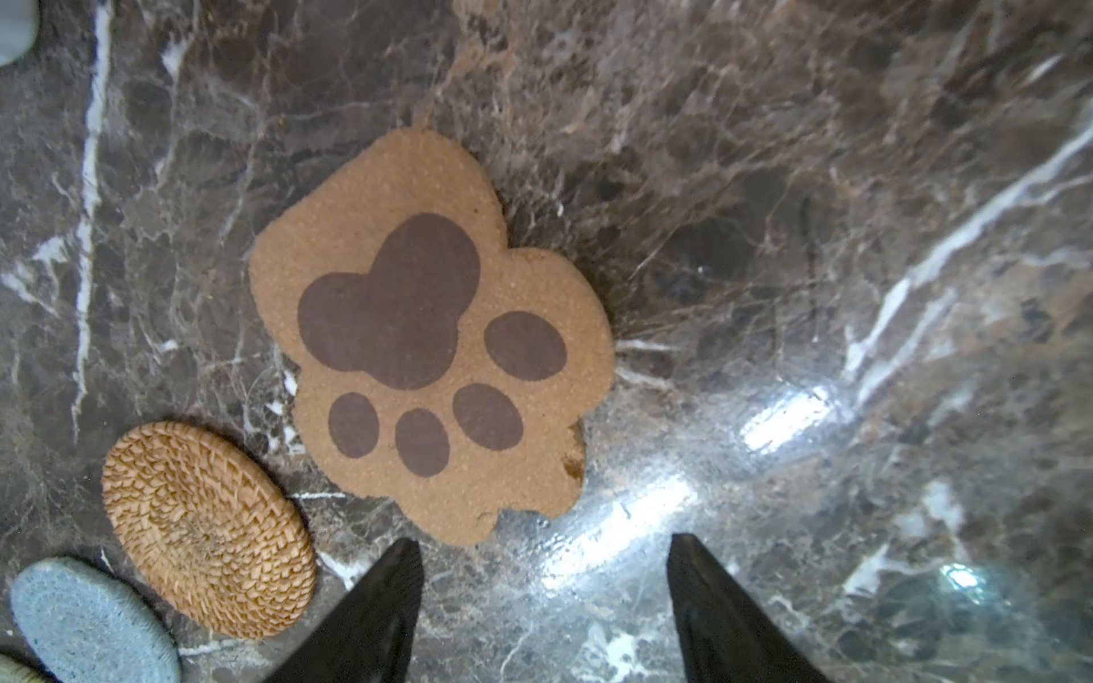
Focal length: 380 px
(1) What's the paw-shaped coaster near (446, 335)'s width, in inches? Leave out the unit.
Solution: 4.8
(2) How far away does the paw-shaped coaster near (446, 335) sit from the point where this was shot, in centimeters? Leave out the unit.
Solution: 12.0
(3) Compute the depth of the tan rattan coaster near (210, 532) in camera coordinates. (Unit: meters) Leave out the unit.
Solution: 0.170
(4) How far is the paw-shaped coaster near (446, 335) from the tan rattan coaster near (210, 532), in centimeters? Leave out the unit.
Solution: 15.1
